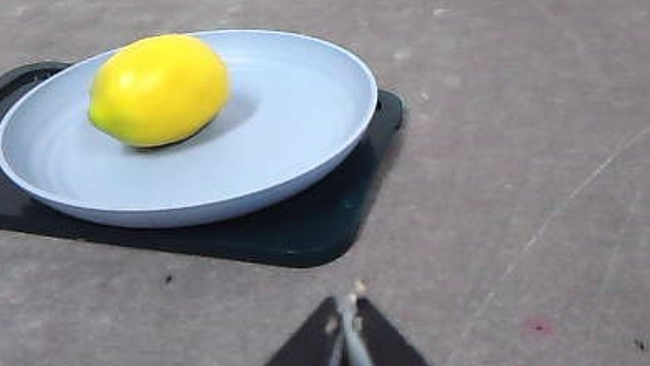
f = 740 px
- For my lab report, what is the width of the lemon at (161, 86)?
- About 2.8 inches
